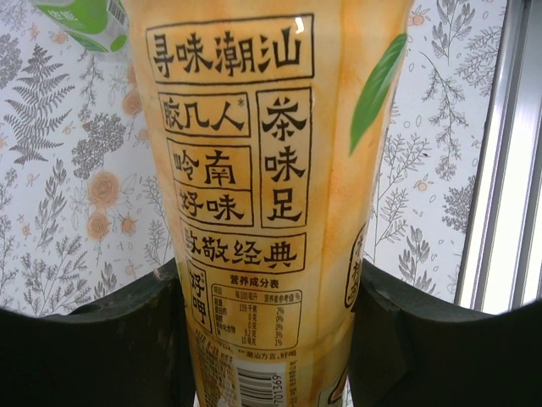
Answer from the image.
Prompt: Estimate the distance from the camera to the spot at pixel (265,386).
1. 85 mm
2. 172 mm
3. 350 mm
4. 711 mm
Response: 1.

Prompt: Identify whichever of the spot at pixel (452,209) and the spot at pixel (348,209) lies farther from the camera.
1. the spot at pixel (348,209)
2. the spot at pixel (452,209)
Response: 2.

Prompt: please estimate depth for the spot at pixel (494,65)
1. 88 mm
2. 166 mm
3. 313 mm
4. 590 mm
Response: 3.

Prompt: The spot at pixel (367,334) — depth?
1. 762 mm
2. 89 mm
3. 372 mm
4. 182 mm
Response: 2.

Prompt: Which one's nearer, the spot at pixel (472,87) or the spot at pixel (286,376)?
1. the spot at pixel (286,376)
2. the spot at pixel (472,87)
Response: 1.

